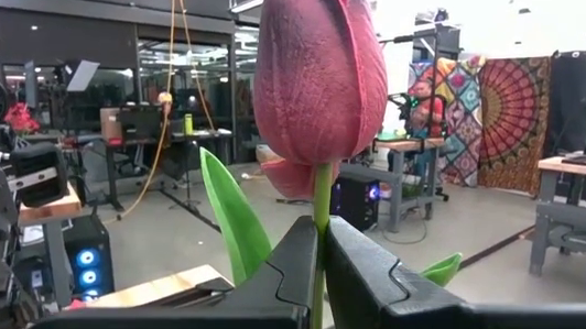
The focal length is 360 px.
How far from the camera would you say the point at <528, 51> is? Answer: 4.54 m
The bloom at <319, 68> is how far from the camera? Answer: 0.09 m
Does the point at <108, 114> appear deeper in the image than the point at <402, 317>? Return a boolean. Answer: true
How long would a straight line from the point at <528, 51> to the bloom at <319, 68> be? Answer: 5.53 m
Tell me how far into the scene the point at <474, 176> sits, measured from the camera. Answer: 4.89 m
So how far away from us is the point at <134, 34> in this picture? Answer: 4.63 m
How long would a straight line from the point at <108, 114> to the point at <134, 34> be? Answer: 1.26 m
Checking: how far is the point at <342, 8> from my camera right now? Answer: 0.09 m
